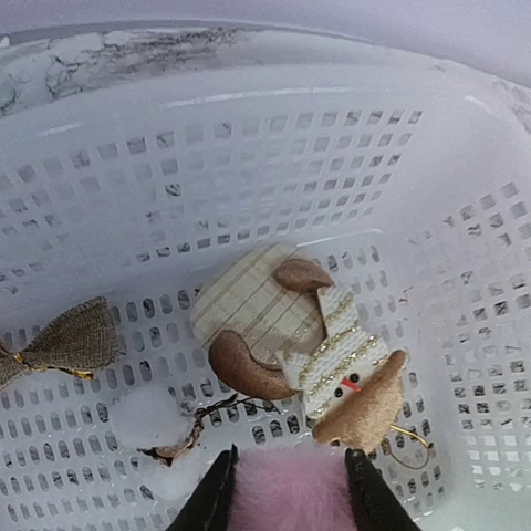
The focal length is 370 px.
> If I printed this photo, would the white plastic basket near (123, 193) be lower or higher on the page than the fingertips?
The white plastic basket near (123, 193) is higher in the photo.
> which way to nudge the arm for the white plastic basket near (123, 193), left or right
The answer is left.
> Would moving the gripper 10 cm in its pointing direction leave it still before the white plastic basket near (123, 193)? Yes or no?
no
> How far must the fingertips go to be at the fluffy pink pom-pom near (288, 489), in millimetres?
Around 20 mm to the fluffy pink pom-pom near (288, 489).
